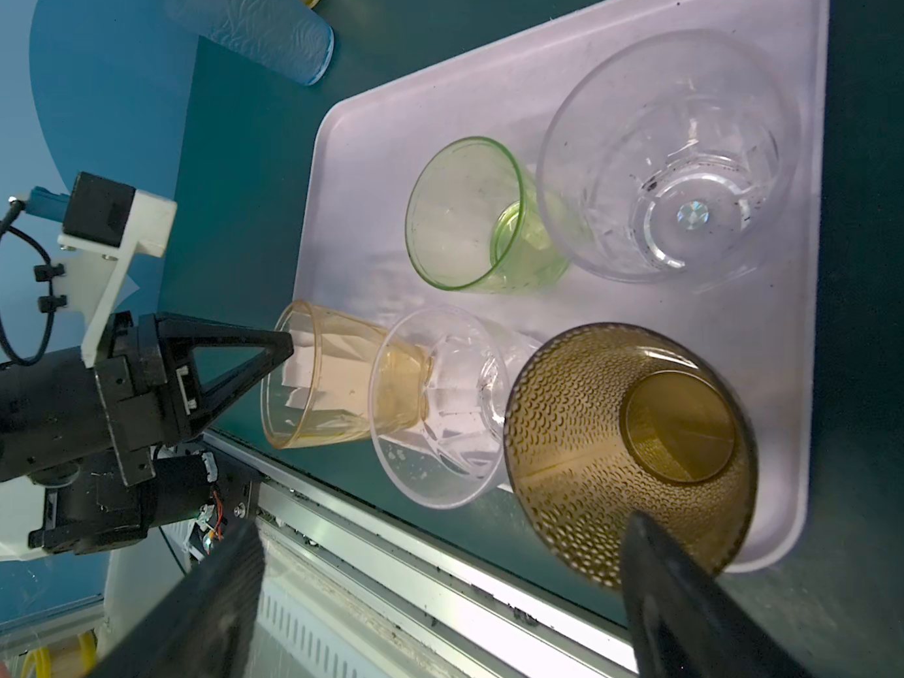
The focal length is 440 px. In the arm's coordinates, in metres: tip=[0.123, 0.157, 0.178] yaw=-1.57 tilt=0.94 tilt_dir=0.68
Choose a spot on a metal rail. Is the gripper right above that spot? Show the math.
Metal rail: at (412, 574)
Spot straight below the gripper: (641, 455)
Offset right in the image ≈ -0.161 m
Offset up in the image ≈ -0.087 m
Image right, in the arm's axes = (cos(yaw), sin(yaw)) = (cos(-1.57), sin(-1.57)) = (0.001, -1.000)
Image up, in the arm's axes = (-sin(yaw), cos(yaw)) = (1.000, 0.001)
Move = offset right × image right + offset up × image up = -0.161 × (0.001, -1.000) + (-0.087) × (1.000, 0.001) = (-0.087, 0.161) m
New position = tip + move = (0.123, 0.157) + (-0.087, 0.161) = (0.036, 0.318) m
Distance to move = √((-0.087)² + 0.161²) = 0.183 m
Lined up (within 0.02 m)? 0.183 ≥ 0.02, so no
